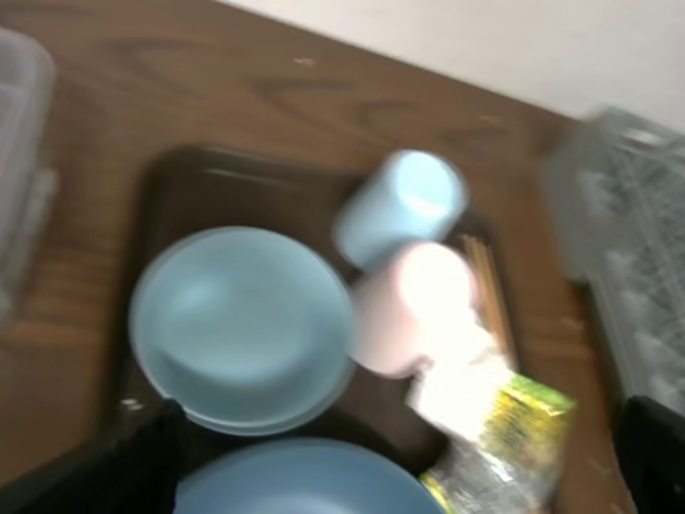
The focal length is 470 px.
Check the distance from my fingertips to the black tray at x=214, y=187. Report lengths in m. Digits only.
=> 0.30
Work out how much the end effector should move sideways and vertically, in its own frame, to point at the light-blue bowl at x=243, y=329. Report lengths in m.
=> left: 0.10, down: 0.10
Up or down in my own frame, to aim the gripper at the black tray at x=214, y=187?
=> down
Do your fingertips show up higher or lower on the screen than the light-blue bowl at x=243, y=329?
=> lower
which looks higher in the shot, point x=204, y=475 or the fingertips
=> the fingertips
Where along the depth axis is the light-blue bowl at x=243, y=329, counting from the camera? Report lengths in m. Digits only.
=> 0.30
